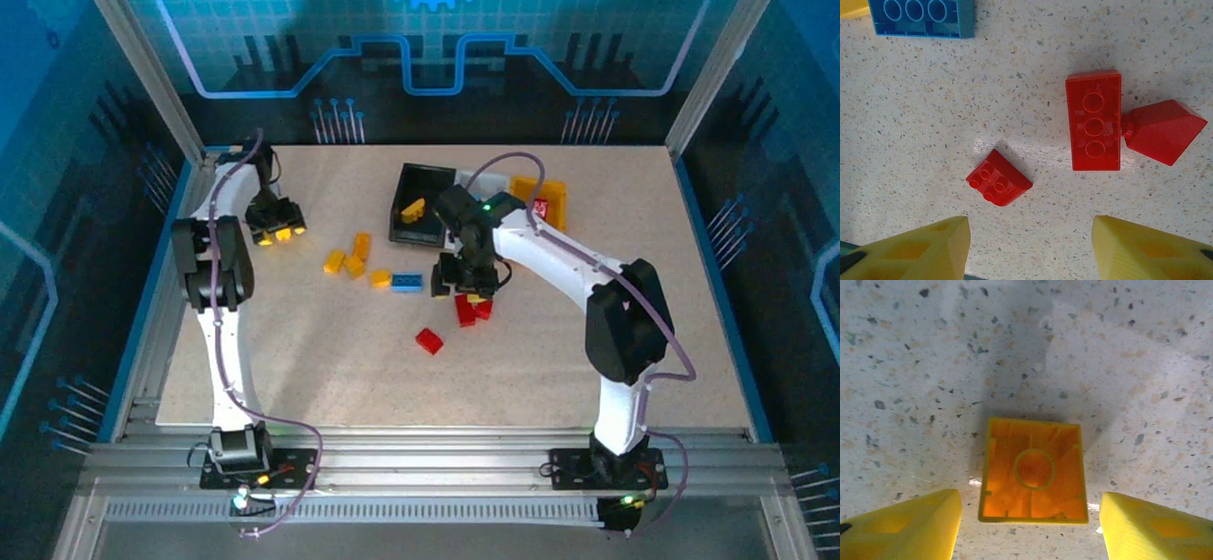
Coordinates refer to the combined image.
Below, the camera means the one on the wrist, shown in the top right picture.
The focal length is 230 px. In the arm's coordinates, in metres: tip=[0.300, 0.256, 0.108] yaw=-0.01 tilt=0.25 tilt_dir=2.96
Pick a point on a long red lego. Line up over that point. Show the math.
Long red lego: pixel (1093, 120)
Going straight down, the gripper lands at: (1059, 137)
Gap right in the image: about 0.024 m
Gap up in the image: about 0.023 m
Image right, in the arm's axes = (cos(yaw), sin(yaw)) = (cos(-0.01), sin(-0.01)) = (1.000, -0.010)
Image up, in the arm's axes = (-sin(yaw), cos(yaw)) = (0.010, 1.000)
Move = gap right * image right + gap up * image up = 0.024 * (1.000, -0.010) + 0.023 * (0.010, 1.000) = (0.024, 0.023) m
Goal = tip + move = (0.300, 0.256) + (0.024, 0.023) = (0.324, 0.279) m
Distance to move = sqrt(0.024^2 + 0.023^2) = 0.033 m
Lined up already (within 0.02 m)? 0.033 >= 0.02, so no
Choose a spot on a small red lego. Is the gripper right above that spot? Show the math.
Small red lego: pixel (998, 178)
Going straight down, the gripper lands at: (1059, 137)
Gap right in the image: about -0.046 m
Gap up in the image: about -0.031 m
Image right, in the arm's axes = (cos(yaw), sin(yaw)) = (cos(-0.01), sin(-0.01)) = (1.000, -0.010)
Image up, in the arm's axes = (-sin(yaw), cos(yaw)) = (0.010, 1.000)
Move = gap right * image right + gap up * image up = -0.046 * (1.000, -0.010) + (-0.031) * (0.010, 1.000) = (-0.046, -0.031) m
Goal = tip + move = (0.300, 0.256) + (-0.046, -0.031) = (0.254, 0.225) m
Distance to move = sqrt((-0.046)^2 + (-0.031)^2) = 0.055 m
Lined up (within 0.02 m)? 0.055 >= 0.02, so no
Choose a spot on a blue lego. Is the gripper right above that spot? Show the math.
Blue lego: pixel (922, 17)
Going straight down, the gripper lands at: (1059, 137)
Gap right in the image: about -0.085 m
Gap up in the image: about 0.085 m
Image right, in the arm's axes = (cos(yaw), sin(yaw)) = (cos(-0.01), sin(-0.01)) = (1.000, -0.010)
Image up, in the arm's axes = (-sin(yaw), cos(yaw)) = (0.010, 1.000)
Move = gap right * image right + gap up * image up = -0.085 * (1.000, -0.010) + 0.085 * (0.010, 1.000) = (-0.084, 0.086) m
Goal = tip + move = (0.300, 0.256) + (-0.084, 0.086) = (0.216, 0.342) m
Distance to move = sqrt((-0.084)^2 + 0.086^2) = 0.120 m
Lined up (within 0.02 m)? 0.120 >= 0.02, so no
